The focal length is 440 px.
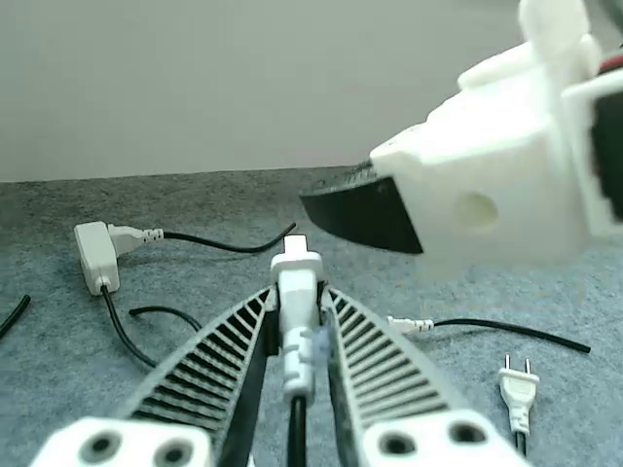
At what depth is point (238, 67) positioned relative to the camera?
1.426ft

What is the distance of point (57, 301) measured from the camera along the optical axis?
0.34 m

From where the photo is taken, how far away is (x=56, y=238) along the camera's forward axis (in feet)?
1.34

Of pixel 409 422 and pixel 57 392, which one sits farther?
pixel 57 392

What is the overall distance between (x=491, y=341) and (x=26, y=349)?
0.33 m

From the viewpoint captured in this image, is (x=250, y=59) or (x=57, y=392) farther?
(x=250, y=59)

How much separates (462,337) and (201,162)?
310mm

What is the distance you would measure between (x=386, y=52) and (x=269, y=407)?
38.7cm

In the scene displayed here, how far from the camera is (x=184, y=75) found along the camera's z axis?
0.42 meters

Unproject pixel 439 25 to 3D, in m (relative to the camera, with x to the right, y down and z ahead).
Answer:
(0.140, -0.231, 0.485)

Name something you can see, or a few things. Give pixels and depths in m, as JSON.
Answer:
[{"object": "loose plug", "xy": [516, 384], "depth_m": 0.288}]

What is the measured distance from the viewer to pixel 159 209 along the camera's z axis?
0.46 meters

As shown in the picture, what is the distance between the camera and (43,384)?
0.27 m

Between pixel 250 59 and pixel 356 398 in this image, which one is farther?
pixel 250 59

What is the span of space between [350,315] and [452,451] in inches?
1.98

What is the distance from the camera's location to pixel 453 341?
332 millimetres

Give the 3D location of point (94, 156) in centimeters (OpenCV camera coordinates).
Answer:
(-21.1, -7.7, 42.9)

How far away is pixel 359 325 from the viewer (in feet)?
0.36
